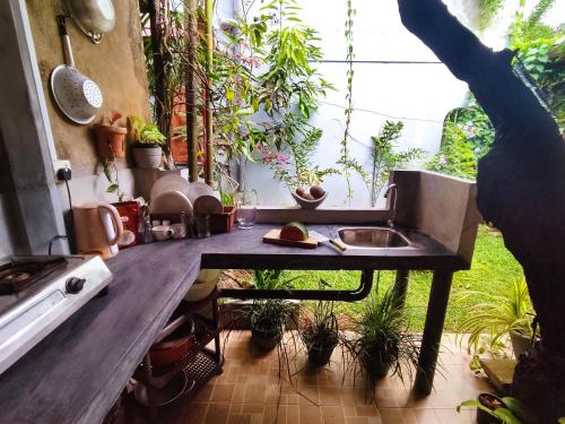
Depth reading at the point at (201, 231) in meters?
Approximately 1.72 metres.
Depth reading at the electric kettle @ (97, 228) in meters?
Approximately 1.37 metres.
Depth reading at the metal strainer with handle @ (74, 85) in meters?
Approximately 1.37 metres.
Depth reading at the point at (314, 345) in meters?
Approximately 1.92 metres.
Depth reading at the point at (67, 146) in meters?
Approximately 1.38 metres.
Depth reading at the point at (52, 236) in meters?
Approximately 1.28 metres.
